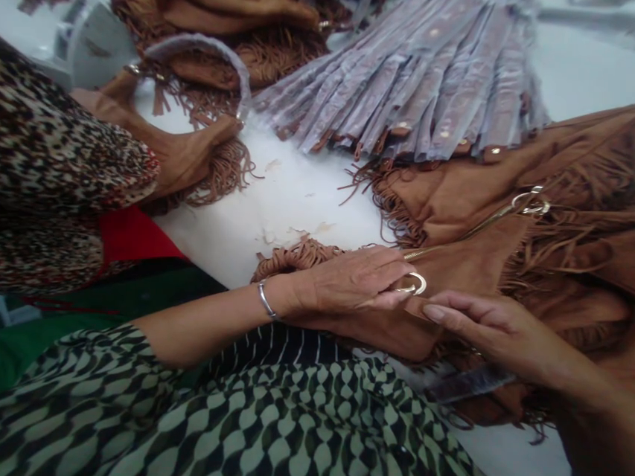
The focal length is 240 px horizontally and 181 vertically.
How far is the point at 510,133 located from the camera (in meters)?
0.341

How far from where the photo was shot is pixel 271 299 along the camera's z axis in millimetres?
241

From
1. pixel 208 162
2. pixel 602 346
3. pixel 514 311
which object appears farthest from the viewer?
pixel 208 162

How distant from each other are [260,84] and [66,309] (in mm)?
1700

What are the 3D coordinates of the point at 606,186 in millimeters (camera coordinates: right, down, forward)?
(340, -80, 299)

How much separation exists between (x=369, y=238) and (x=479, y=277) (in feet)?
0.562

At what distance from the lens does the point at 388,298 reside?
23.5 cm

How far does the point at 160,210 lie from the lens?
442mm

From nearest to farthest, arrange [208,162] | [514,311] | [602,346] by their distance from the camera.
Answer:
1. [514,311]
2. [602,346]
3. [208,162]

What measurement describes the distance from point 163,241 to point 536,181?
0.569 metres

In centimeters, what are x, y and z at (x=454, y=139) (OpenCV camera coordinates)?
(18.6, -17.7, 33.5)

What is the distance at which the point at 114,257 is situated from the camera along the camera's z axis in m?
0.340

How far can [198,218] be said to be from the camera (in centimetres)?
45.1

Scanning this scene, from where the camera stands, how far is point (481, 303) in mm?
207

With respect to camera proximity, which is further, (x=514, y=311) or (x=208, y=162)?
(x=208, y=162)

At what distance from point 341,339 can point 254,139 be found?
20.30 inches

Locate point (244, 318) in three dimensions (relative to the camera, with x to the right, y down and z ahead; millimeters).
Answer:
(-72, 106, 228)

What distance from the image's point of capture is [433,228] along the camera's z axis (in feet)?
1.171

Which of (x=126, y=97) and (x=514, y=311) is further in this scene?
(x=126, y=97)

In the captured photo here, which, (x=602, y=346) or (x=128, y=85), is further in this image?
(x=128, y=85)

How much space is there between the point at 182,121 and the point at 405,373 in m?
0.752

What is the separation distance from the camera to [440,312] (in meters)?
0.219

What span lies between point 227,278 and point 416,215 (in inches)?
13.98
